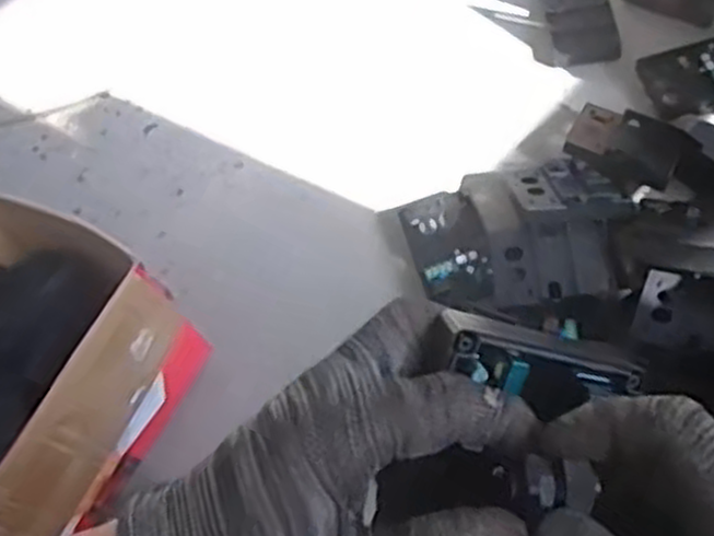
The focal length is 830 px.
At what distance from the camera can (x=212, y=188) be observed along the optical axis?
3.380 feet

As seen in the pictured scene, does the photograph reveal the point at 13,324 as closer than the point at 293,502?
No

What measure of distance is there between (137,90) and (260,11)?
0.213 metres

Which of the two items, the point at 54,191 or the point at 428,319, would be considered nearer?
the point at 428,319

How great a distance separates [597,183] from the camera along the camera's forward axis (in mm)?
887

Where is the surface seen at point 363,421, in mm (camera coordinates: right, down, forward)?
(3, 49, 283)

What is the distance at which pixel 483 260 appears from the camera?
2.914 ft

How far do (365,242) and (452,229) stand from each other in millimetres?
106

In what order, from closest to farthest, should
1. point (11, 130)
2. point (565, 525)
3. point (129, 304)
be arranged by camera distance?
1. point (565, 525)
2. point (129, 304)
3. point (11, 130)

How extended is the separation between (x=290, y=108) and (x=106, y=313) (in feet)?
1.990

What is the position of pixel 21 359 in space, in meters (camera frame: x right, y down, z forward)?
(-0.314, 0.081, 0.855)

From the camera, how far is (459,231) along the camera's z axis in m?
0.939

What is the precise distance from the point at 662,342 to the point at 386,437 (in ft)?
1.851

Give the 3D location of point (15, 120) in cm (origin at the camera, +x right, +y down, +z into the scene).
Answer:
(-43.1, -19.3, 111.0)

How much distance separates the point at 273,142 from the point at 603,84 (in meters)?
0.539

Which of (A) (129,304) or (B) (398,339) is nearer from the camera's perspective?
(B) (398,339)

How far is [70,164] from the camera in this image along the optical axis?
1071 mm

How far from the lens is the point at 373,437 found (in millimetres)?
282

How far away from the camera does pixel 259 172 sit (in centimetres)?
102.6

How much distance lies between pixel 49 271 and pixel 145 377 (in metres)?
0.160

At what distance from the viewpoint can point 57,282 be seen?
88.1cm

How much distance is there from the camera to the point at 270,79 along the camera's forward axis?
4.169 ft

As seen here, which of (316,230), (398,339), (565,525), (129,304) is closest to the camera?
(565,525)
